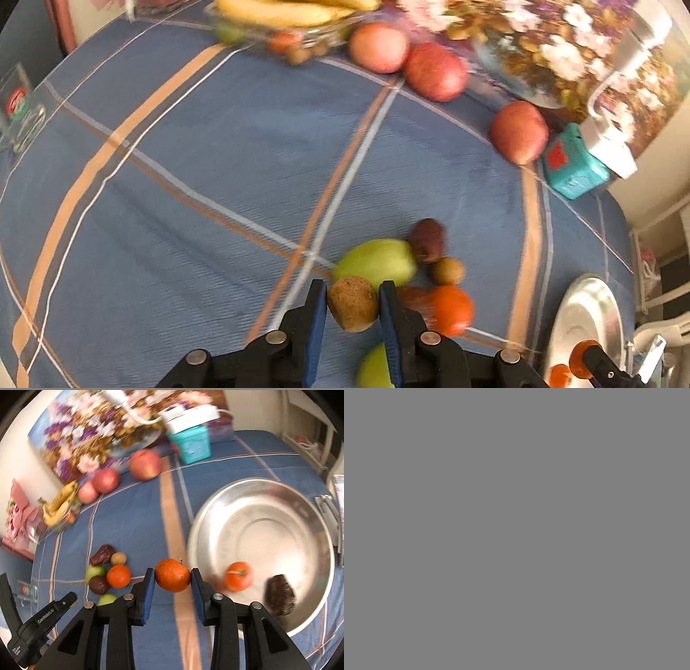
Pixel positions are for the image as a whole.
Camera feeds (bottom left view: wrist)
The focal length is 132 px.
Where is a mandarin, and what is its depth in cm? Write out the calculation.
Pixel: (173, 574)
Endpoints: (172, 558), (172, 592)
Size in the image = 592 - 558 = 34 px
True size ~ 3.2 cm
Distance = focal length * true size / size in the image = 132 * 3.2 / 34 = 12.4 cm
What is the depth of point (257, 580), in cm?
14.2
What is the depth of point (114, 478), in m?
0.303
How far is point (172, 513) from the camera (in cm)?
22.1
